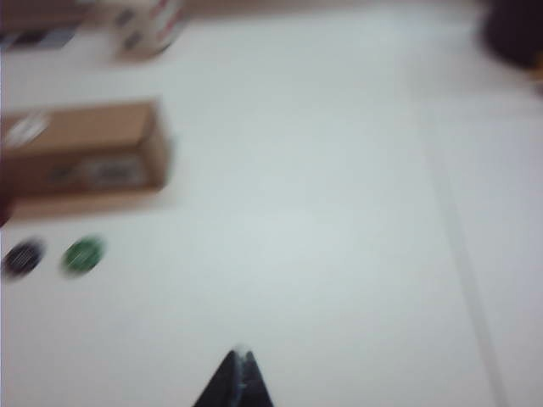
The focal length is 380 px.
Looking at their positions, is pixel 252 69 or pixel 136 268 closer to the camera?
pixel 136 268

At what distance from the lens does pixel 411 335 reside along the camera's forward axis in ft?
1.011

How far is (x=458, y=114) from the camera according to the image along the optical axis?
45.1cm

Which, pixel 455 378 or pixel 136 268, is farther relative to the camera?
pixel 136 268

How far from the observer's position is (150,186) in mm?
423

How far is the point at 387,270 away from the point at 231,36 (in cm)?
43.2

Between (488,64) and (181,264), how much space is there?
17.86 inches

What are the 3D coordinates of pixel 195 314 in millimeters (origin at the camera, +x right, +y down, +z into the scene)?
(-70, 97, 335)

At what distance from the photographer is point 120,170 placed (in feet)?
1.329

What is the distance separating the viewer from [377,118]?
1.505 feet

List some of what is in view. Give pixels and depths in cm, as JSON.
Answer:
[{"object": "box", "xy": [81, 157], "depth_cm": 39.0}]

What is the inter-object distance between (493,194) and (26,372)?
448mm

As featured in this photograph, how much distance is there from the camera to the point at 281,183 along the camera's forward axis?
16.26 inches

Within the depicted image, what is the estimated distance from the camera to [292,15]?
2.005 ft

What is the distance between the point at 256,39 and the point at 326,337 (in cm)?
44.9

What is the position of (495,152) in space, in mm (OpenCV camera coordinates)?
(232, -53, 412)

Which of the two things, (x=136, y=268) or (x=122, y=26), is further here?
(x=122, y=26)

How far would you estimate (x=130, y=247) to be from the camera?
382mm
